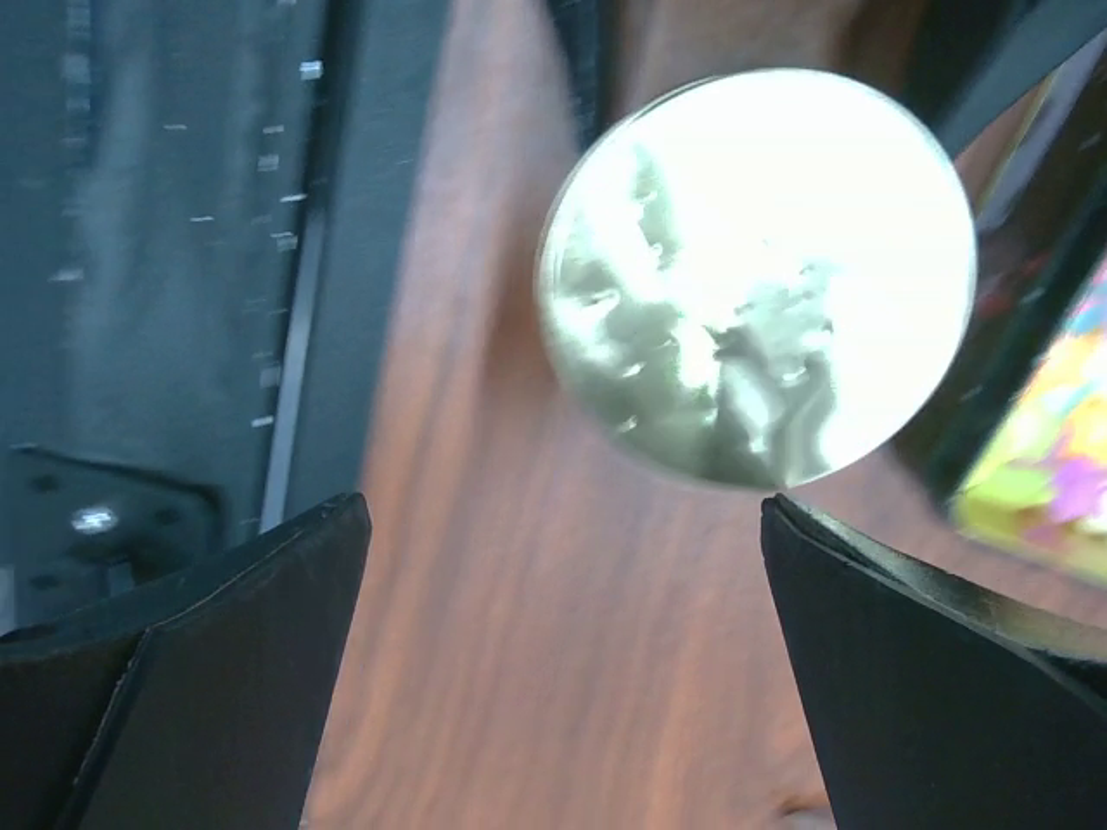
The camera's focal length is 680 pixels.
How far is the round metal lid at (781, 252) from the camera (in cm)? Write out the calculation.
Real span ≈ 8.1 cm
Edge pixels: (605, 429), (916, 118)
Span in the image = √((916 - 605)² + (429 - 118)²) = 440 px
Distance from the camera = focal length · real span / span in the image = 680 · 8.1 / 440 = 12.5 cm
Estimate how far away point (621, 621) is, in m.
0.247
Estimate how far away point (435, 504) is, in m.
0.234
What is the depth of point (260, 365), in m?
0.217
